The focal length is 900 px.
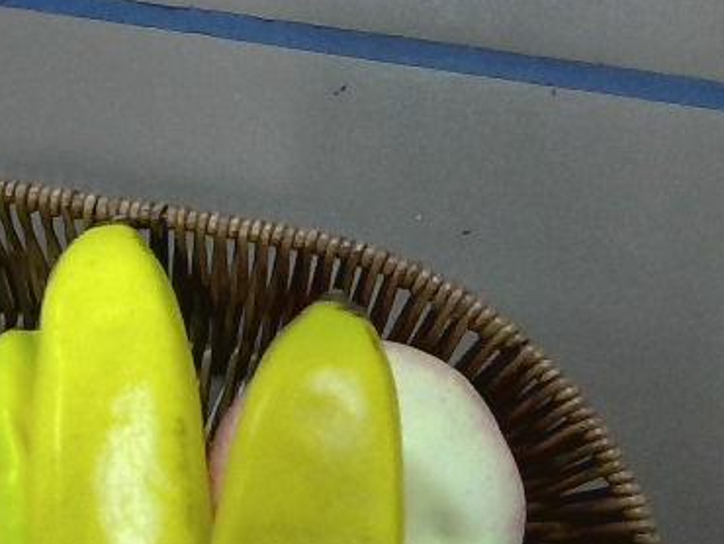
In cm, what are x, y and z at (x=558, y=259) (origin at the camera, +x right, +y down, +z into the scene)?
(6.3, -0.4, 29.8)

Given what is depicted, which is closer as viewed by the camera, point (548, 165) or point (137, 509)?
point (137, 509)

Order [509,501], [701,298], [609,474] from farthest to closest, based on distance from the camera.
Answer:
[701,298]
[609,474]
[509,501]

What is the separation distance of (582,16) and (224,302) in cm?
15.8

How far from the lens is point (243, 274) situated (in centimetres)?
26.1

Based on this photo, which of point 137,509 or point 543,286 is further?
point 543,286

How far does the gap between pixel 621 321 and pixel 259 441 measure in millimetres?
156

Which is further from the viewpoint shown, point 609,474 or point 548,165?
point 548,165

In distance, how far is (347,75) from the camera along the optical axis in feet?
1.017

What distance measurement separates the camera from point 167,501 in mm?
195

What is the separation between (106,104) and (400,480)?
7.49 inches

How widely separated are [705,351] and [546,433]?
72mm

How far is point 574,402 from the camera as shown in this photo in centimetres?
24.4

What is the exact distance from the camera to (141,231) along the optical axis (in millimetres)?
255

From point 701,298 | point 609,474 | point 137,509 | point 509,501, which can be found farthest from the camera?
point 701,298

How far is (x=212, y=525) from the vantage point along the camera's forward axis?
201 millimetres

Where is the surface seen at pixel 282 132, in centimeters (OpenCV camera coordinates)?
(-2.7, -4.8, 30.6)

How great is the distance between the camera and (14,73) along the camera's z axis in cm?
31.0

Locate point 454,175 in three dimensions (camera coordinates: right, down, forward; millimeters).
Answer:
(31, -32, 303)

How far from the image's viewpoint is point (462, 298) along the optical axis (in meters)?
0.251

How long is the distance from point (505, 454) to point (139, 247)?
10.6 cm

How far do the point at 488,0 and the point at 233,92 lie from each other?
0.094 metres

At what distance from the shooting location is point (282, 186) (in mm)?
302
